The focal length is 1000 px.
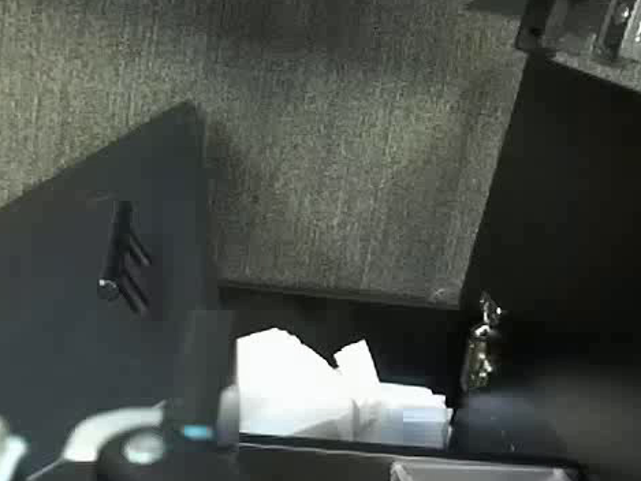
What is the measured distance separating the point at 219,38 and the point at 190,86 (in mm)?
67

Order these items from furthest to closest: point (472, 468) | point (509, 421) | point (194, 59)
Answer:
point (194, 59) → point (509, 421) → point (472, 468)

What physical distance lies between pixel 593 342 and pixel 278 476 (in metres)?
0.284

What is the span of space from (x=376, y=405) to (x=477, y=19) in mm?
471

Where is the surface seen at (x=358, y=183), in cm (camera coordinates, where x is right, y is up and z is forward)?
(4.7, 7.0, 122.9)

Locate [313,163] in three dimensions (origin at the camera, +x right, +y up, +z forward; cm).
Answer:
(-0.8, 9.4, 122.2)

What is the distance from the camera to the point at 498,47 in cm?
119.3

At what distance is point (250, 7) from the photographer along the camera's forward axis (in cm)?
117.1

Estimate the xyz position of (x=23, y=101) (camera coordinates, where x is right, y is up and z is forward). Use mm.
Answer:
(-353, 166, 1203)

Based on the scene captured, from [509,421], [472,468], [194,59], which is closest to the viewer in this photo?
[472,468]

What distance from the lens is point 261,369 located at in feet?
3.445

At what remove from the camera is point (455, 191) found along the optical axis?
123.5 cm

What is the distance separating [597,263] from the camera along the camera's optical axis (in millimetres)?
854

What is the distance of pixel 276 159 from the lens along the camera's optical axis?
4.002ft

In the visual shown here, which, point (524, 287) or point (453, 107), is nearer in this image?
point (524, 287)

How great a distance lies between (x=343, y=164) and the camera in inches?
48.13

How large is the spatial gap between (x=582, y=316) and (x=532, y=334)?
0.094 m

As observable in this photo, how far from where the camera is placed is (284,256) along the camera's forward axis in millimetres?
1251

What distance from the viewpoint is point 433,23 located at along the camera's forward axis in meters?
1.182

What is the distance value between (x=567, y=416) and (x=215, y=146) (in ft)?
1.845

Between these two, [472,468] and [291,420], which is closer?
[472,468]

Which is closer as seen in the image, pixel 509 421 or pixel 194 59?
pixel 509 421

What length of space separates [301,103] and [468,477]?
21.87 inches
